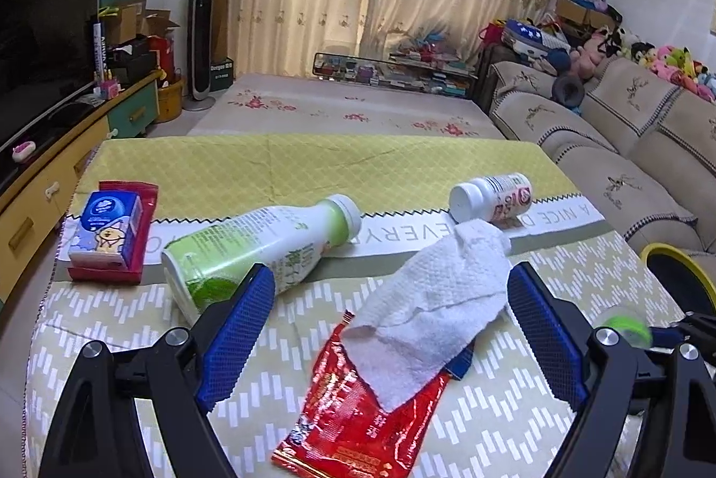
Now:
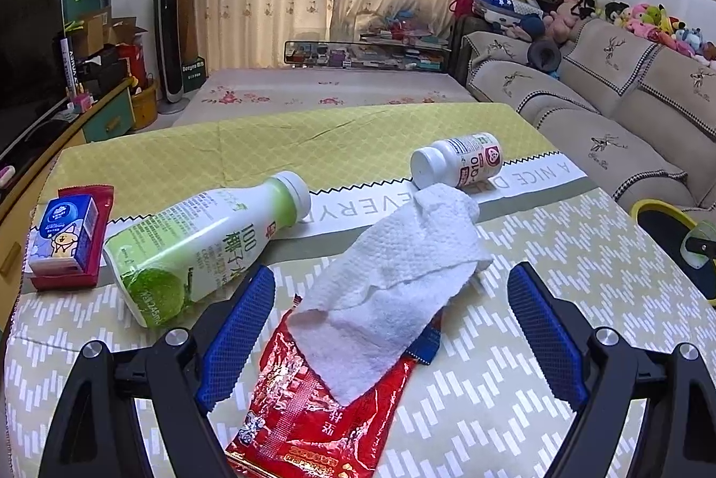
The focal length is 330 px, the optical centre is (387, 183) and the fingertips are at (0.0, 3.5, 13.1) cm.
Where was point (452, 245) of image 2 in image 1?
[489, 277]
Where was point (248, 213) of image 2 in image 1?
[309, 232]
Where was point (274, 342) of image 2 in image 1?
[326, 352]
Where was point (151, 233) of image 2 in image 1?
[216, 243]
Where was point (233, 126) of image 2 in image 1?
[282, 142]
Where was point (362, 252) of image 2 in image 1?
[408, 276]
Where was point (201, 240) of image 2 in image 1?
[265, 253]
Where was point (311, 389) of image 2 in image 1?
[359, 396]
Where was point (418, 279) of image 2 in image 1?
[459, 304]
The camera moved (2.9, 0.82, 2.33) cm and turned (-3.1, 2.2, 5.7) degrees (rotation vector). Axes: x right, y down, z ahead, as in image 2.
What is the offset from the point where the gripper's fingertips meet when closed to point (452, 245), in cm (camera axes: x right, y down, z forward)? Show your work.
Same point in image 1: (489, 277)
Lens distortion: too large to triangulate
Depth by eye ≈ 20.0 cm
Right of the camera ≈ 4.0 cm
Down from the camera ≈ 3.9 cm
Offset = (right, down, depth) − fingertips = (4.0, 3.9, 20.0) − (0.0, 3.5, 13.1) = (4.0, 0.4, 6.9) cm
Between the fingers? no
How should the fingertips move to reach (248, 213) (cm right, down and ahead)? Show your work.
Same point in image 1: (309, 232)
Lens distortion: too large to triangulate
Depth by eye ≈ 19.5 cm
Right of the camera ≈ -8.7 cm
Down from the camera ≈ 1.9 cm
Offset = (right, down, depth) − fingertips = (-8.7, 1.9, 19.5) − (0.0, 3.5, 13.1) = (-8.7, -1.6, 6.4) cm
Between the fingers? no
